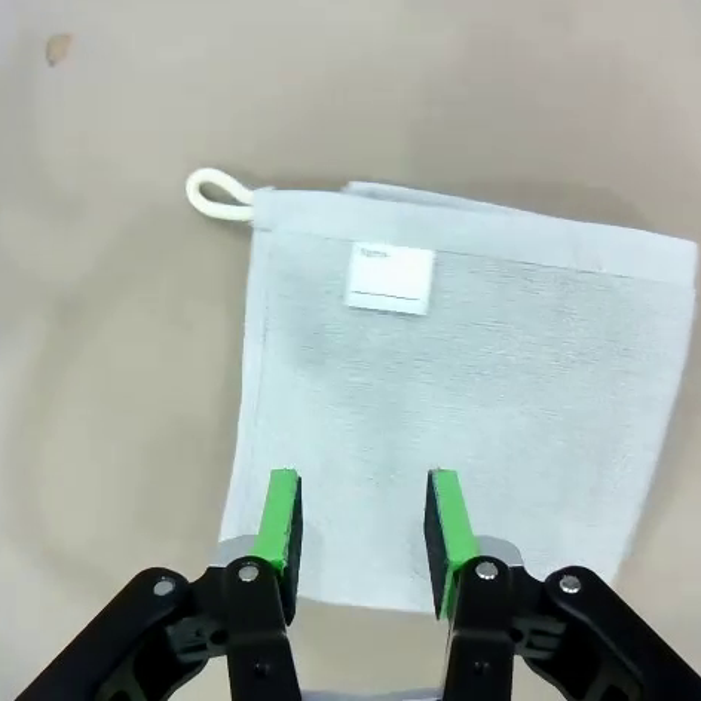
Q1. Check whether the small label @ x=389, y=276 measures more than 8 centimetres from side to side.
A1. No.

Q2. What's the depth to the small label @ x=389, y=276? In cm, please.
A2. ~21.0 centimetres.

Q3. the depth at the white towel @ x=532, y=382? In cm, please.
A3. ~21.0 centimetres.

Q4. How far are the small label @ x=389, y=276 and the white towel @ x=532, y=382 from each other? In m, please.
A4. ~0.072 metres.

